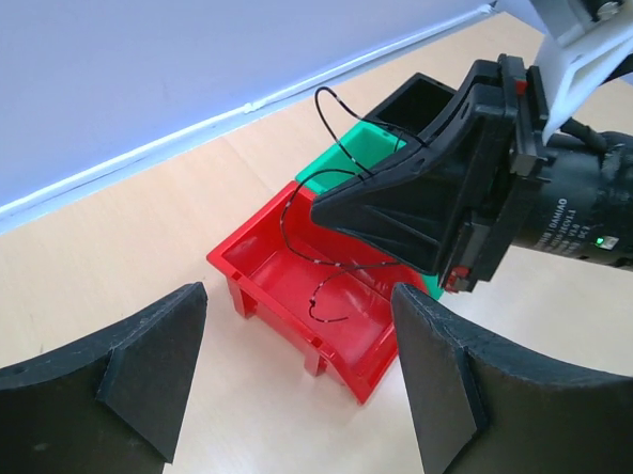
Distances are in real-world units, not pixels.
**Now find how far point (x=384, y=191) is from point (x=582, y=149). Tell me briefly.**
The distance from point (x=582, y=149) to point (x=384, y=191) is 8.8 centimetres.

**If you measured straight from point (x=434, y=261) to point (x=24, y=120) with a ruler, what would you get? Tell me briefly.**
The straight-line distance between point (x=434, y=261) and point (x=24, y=120) is 43.1 centimetres.

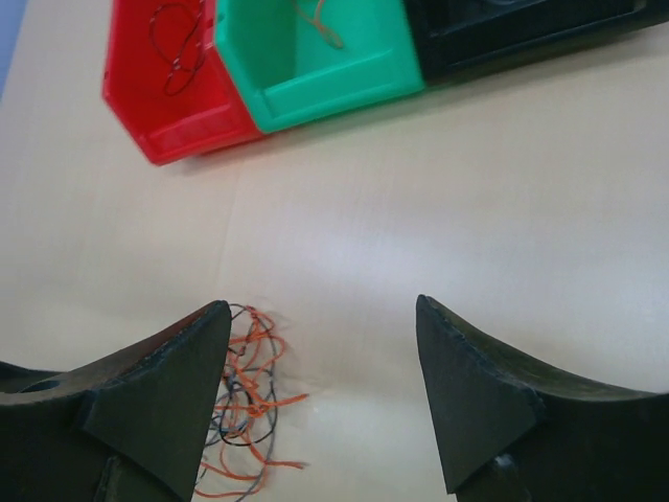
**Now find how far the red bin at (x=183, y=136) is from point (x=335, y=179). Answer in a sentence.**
The distance from point (x=335, y=179) to the red bin at (x=183, y=136) is 13.0 centimetres.

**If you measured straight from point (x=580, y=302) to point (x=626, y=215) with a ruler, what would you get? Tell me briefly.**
The straight-line distance between point (x=580, y=302) and point (x=626, y=215) is 5.0 centimetres.

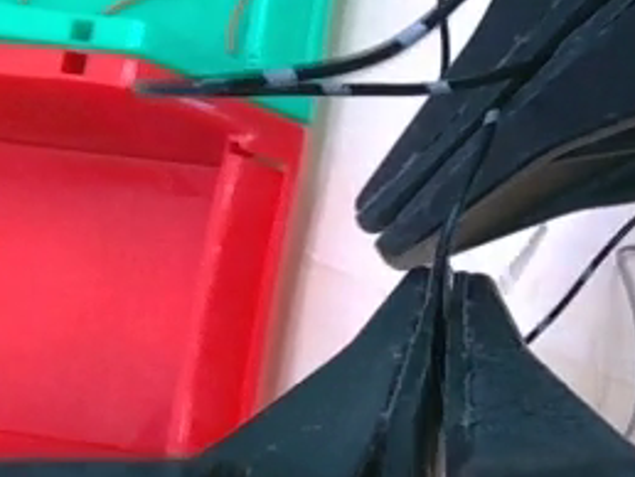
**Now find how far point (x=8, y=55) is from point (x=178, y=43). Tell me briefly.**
The distance from point (x=178, y=43) to point (x=8, y=55) is 4.6 centimetres.

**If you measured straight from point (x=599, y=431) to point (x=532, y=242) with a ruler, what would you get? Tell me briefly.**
The straight-line distance between point (x=599, y=431) and point (x=532, y=242) is 24.6 centimetres.

